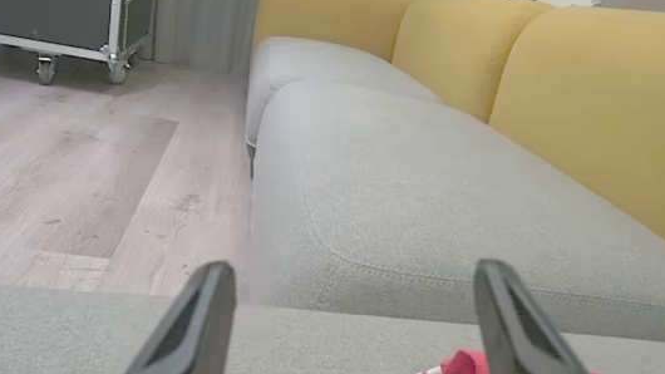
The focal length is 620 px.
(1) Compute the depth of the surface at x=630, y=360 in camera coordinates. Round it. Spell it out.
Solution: forty-two centimetres
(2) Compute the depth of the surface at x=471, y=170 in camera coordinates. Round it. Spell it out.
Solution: ninety-one centimetres
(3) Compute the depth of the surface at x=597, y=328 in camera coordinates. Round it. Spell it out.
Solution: sixty-three centimetres
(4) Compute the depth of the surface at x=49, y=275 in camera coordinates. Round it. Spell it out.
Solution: one hundred nine centimetres
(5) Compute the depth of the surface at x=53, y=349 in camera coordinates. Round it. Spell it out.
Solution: thirty-one centimetres
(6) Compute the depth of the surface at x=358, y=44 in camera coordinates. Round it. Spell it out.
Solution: two hundred seventy-five centimetres
